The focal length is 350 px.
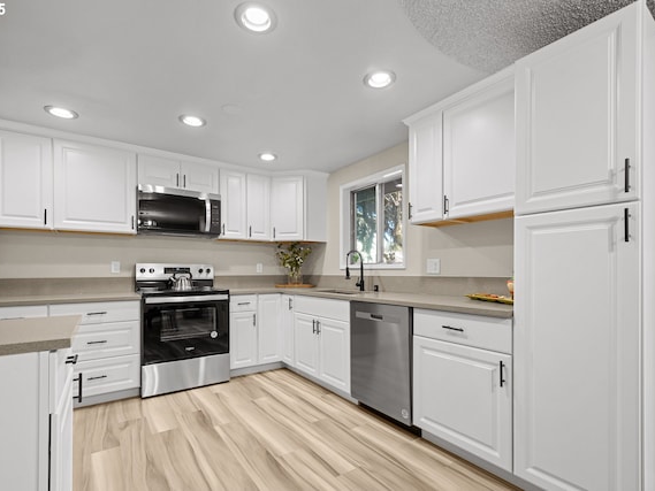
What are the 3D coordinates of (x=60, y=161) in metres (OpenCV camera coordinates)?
(-2.27, -0.71, 2.95)

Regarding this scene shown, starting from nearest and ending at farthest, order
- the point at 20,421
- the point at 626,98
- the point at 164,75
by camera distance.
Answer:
the point at 20,421, the point at 626,98, the point at 164,75

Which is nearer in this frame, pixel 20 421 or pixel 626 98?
pixel 20 421

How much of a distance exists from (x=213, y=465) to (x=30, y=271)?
244cm

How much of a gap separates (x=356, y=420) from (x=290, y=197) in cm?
249

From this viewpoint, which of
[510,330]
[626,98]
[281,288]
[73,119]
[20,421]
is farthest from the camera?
[281,288]

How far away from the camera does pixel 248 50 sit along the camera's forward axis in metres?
1.85

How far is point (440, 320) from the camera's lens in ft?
6.88

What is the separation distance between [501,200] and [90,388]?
3.29 m

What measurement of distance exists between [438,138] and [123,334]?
2.92m

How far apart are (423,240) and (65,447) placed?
2.61m

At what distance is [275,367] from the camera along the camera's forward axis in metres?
3.78

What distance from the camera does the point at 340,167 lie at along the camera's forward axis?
4.02m

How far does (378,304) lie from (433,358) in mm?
539

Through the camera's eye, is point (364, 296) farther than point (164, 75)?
Yes

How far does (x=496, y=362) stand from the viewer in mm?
1804

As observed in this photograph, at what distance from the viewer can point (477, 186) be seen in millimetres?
2231

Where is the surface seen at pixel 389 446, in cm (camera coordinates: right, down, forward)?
(38, 123, 217)

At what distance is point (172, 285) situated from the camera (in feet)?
11.8

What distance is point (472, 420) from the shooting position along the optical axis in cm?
191

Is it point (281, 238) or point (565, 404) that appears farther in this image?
point (281, 238)

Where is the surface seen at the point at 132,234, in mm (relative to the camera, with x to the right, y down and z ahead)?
(-1848, -109, 3315)

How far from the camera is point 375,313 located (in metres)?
2.53
